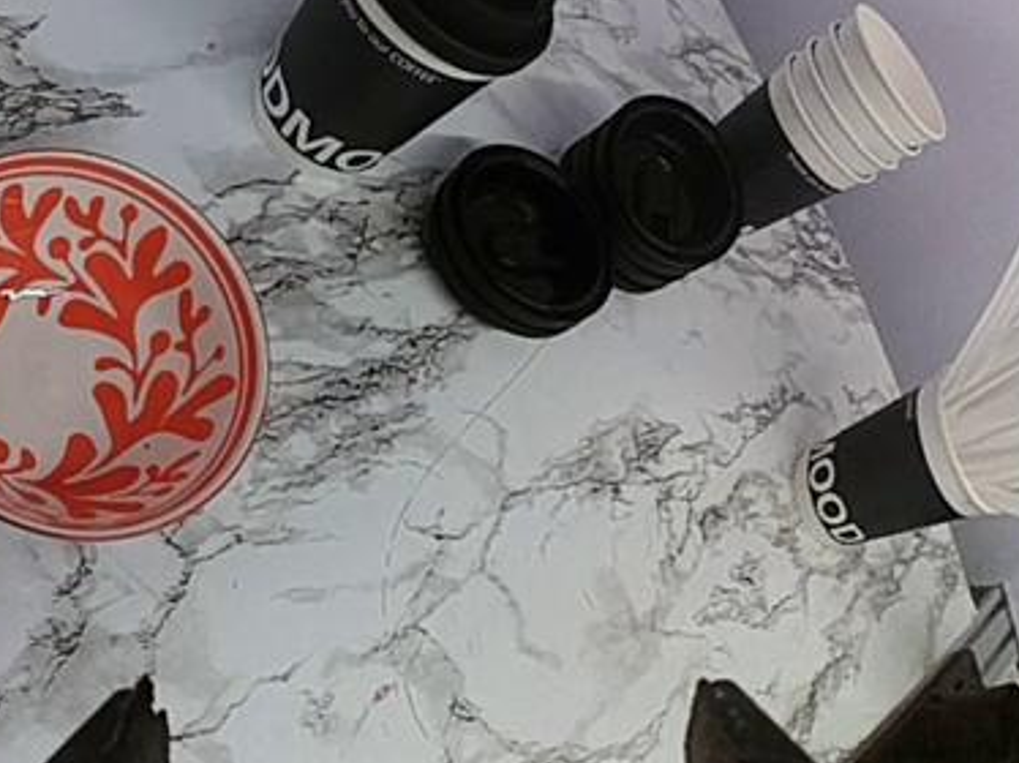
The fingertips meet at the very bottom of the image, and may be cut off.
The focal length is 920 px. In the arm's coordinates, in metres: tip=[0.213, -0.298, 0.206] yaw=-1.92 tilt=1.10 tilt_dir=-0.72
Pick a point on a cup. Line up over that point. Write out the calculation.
Cup: at (429, 6)
Spot straight below the gripper: (37, 732)
Error right in the image ≈ 0.064 m
Error up in the image ≈ 0.227 m
Image right, in the arm's axes = (cos(yaw), sin(yaw)) = (cos(-1.92), sin(-1.92)) = (-0.342, -0.940)
Image up, in the arm's axes = (-sin(yaw), cos(yaw)) = (0.940, -0.342)
Move = error right * image right + error up * image up = 0.064 * (-0.342, -0.940) + 0.227 * (0.940, -0.342) = (0.191, -0.138) m
New position = tip + move = (0.213, -0.298) + (0.191, -0.138) = (0.404, -0.436) m
Length of the move = sqrt(0.191^2 + (-0.138)^2) = 0.236 m
Lined up already (within 0.02 m)? 0.236 >= 0.02, so no
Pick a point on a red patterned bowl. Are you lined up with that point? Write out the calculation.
Red patterned bowl: at (69, 347)
Spot straight below the gripper: (37, 732)
Error right in the image ≈ -0.009 m (measured in the arm's xy plane; from this camera angle, the point appears right of the landing spot)
Error up in the image ≈ 0.120 m
Image right, in the arm's axes = (cos(yaw), sin(yaw)) = (cos(-1.92), sin(-1.92)) = (-0.342, -0.940)
Image up, in the arm's axes = (-sin(yaw), cos(yaw)) = (0.940, -0.342)
Move = error right * image right + error up * image up = -0.009 * (-0.342, -0.940) + 0.120 * (0.940, -0.342) = (0.116, -0.033) m
New position = tip + move = (0.213, -0.298) + (0.116, -0.033) = (0.329, -0.331) m
Length of the move = sqrt(0.116^2 + (-0.033)^2) = 0.121 m
Lined up (within 0.02 m)? 0.121 >= 0.02, so no
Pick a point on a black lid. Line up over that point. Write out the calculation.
Black lid: at (513, 241)
Spot straight below the gripper: (37, 732)
Error right in the image ≈ 0.177 m
Error up in the image ≈ 0.223 m
Image right, in the arm's axes = (cos(yaw), sin(yaw)) = (cos(-1.92), sin(-1.92)) = (-0.342, -0.940)
Image up, in the arm's axes = (-sin(yaw), cos(yaw)) = (0.940, -0.342)
Move = error right * image right + error up * image up = 0.177 * (-0.342, -0.940) + 0.223 * (0.940, -0.342) = (0.149, -0.243) m
New position = tip + move = (0.213, -0.298) + (0.149, -0.243) = (0.362, -0.541) m
Length of the move = sqrt(0.149^2 + (-0.243)^2) = 0.285 m
Lined up already (within 0.02 m)? 0.285 >= 0.02, so no
